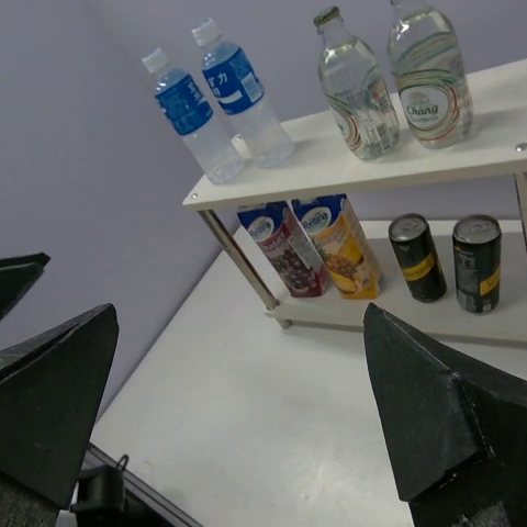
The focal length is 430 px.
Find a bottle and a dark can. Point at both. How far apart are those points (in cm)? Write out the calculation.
Bottle: at (231, 77), depth ≈ 55.1 cm
Dark can: at (410, 231), depth ≈ 60.0 cm
Offset across the image ≈ 31.3 cm
Depth offset = 60.0 − 55.1 = 4.9 cm
Total distance = √(offset across the image² + depth offset²) = √(31.3² + 4.9²) = 31.7 cm
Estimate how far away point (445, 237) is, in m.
0.755
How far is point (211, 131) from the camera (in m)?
0.632
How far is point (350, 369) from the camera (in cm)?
74.2
